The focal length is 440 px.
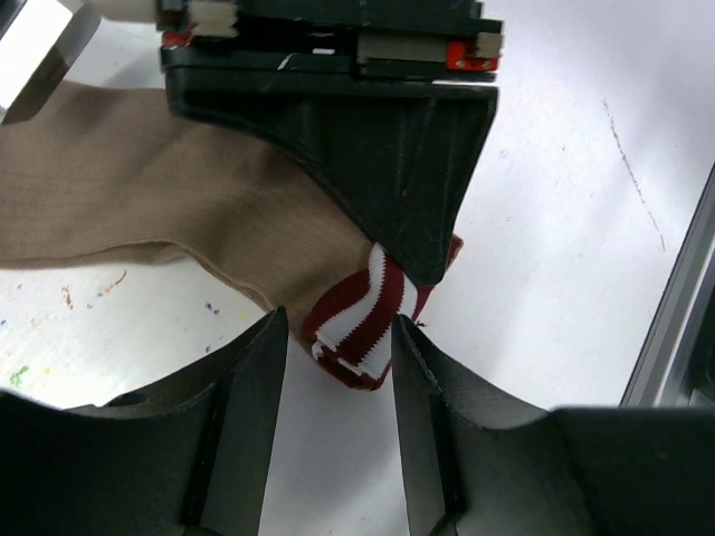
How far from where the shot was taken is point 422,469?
0.08 meters

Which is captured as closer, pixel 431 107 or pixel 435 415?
pixel 435 415

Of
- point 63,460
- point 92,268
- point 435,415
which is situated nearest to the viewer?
point 63,460

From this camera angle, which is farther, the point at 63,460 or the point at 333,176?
the point at 333,176

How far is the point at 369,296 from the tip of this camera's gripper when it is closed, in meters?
0.03

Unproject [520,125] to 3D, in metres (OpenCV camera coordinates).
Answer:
(0.094, -0.083, 0.250)

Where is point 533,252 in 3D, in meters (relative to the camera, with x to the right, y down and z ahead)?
(0.092, -0.009, 0.227)

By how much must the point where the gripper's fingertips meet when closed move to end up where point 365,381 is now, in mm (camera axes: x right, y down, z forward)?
(10, 27, 27)

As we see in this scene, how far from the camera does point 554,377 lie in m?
0.21

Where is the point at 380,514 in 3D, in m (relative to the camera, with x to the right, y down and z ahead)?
(0.010, 0.096, 0.171)

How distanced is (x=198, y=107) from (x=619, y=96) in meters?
0.28

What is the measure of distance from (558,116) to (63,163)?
10.20 inches

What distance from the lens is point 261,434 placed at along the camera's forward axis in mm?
111

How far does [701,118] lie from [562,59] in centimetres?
11.2

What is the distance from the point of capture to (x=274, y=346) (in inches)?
4.90

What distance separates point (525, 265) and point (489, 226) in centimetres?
2.7

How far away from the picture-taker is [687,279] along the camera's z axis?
0.25 metres

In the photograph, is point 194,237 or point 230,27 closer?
point 230,27

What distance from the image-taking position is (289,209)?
0.20m

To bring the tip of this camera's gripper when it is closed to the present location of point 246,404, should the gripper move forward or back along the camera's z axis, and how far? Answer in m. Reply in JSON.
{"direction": "back", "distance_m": 0.054}

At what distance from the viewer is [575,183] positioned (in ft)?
0.81

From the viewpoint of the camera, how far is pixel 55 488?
41 mm

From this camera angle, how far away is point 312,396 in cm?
17.7

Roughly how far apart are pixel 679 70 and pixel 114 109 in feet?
1.18

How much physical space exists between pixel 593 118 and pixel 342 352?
22.1 cm

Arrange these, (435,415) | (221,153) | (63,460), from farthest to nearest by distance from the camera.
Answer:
(221,153) → (435,415) → (63,460)

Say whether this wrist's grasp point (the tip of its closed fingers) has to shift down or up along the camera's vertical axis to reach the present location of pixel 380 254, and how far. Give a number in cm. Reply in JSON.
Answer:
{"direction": "up", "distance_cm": 2.4}
